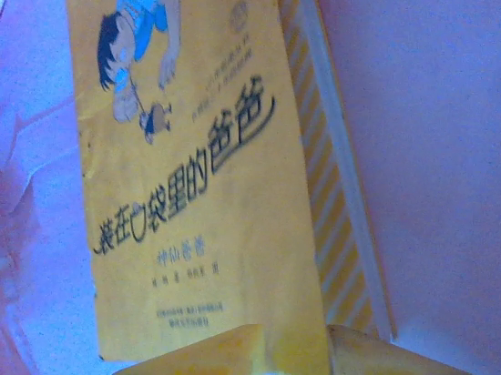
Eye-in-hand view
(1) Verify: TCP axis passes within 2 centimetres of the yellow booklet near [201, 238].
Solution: No
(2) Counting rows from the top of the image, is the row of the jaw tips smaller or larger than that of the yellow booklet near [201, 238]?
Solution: Larger
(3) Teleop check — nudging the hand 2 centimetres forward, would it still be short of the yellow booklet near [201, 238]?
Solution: Yes
